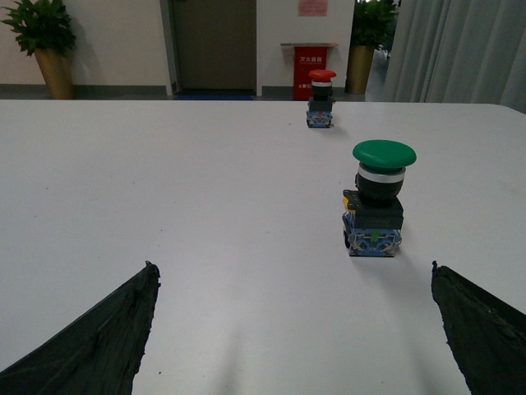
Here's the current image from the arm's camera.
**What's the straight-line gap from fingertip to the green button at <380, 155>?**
Around 12.9 centimetres.

